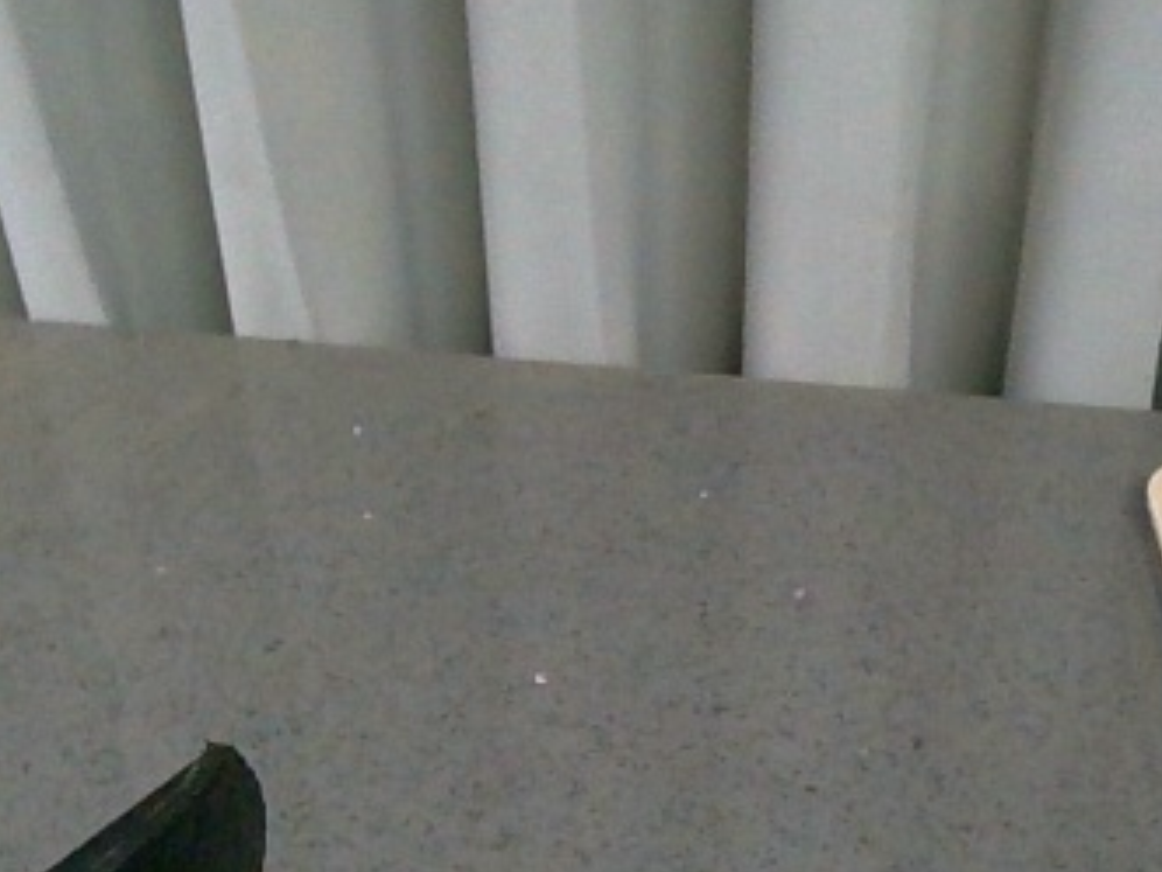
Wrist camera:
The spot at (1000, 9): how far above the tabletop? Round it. 0.18 m
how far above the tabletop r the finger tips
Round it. 0.23 m
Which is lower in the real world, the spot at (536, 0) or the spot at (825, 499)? The spot at (825, 499)
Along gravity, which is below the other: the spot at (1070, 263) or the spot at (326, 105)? The spot at (1070, 263)
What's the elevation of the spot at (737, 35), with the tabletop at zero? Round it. 0.17 m
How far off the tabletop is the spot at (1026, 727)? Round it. 0.00 m
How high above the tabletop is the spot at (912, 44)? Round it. 0.17 m
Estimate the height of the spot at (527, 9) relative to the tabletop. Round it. 0.18 m
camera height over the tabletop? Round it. 0.30 m
